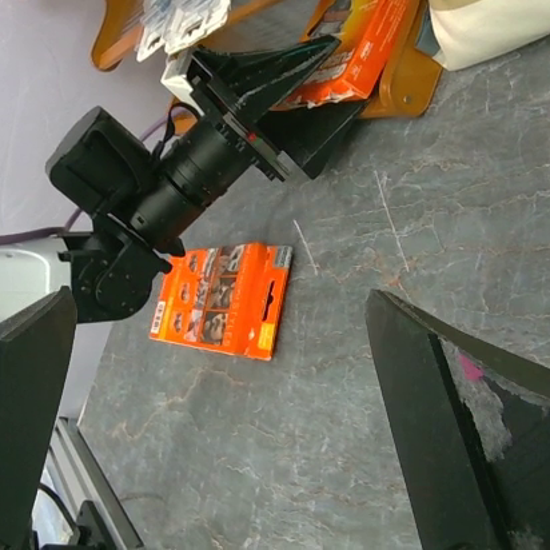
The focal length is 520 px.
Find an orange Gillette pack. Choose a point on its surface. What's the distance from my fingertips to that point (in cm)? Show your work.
Where the fingertips would meet: at (220, 303), depth ≈ 14.9 cm
Orange Gillette pack: at (222, 295), depth ≈ 47.7 cm
Forward = object depth − fingertip depth = 47.7 − 14.9 = 32.8 cm
Right of the fingertips ≈ -0.3 cm
Down from the fingertips ≈ 3.9 cm
Straight-line distance = √(forward² + right² + down²) = √(32.8² + (-0.3)² + 3.9²) = 33.0 cm
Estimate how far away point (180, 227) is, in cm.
41.3
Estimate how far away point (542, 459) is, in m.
0.068
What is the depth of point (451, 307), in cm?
30.6
